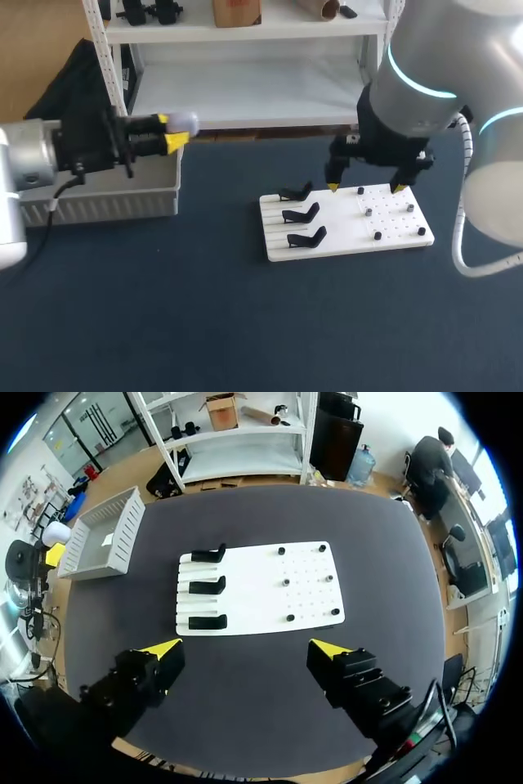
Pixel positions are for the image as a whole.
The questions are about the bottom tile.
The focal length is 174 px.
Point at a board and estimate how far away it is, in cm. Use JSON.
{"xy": [262, 578], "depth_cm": 30.0}
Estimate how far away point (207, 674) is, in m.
0.258
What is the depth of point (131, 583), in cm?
32.6
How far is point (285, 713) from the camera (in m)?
0.226
